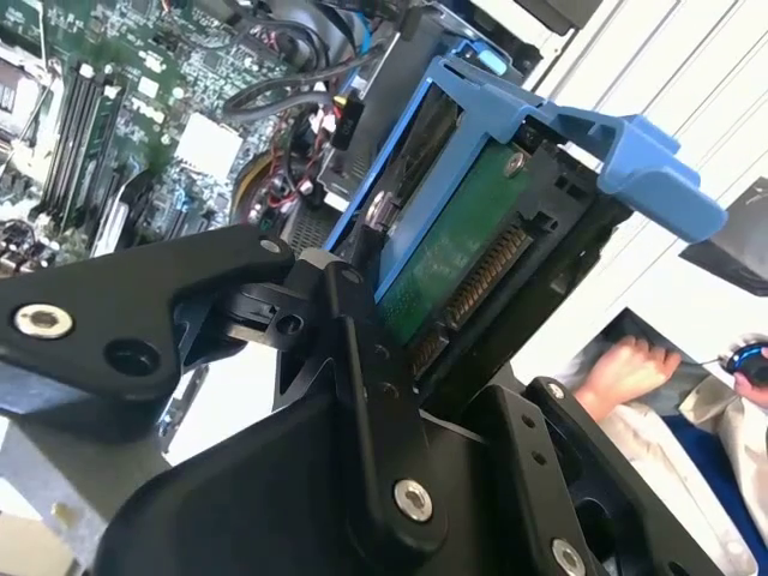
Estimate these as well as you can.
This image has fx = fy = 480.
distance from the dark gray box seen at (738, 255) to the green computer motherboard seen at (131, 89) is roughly 24 in
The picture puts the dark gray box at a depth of 19 in.
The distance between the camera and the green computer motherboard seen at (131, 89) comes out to 15 in.
